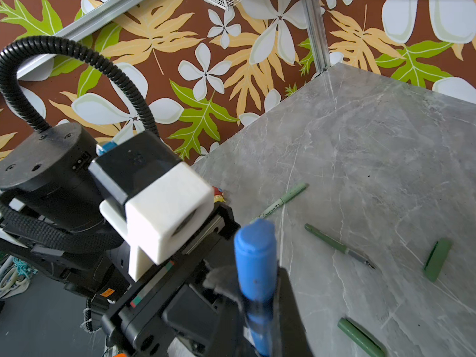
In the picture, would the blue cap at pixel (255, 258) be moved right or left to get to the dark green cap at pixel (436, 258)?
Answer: Right
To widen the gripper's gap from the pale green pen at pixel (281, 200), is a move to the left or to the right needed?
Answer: Left
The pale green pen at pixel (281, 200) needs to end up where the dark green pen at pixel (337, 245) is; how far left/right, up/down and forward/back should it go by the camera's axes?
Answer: 0.077 meters to the right, 0.049 meters down and 0.103 meters back
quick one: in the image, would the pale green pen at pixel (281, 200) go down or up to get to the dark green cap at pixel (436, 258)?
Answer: Down
